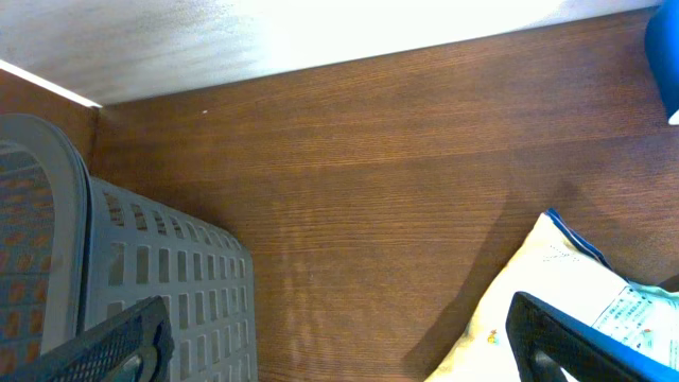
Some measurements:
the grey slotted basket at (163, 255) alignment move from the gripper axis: 15 cm left; 10 cm down.
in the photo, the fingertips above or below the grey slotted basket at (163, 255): Below.
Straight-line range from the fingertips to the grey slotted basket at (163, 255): 24 cm.
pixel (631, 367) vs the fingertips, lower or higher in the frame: Lower.
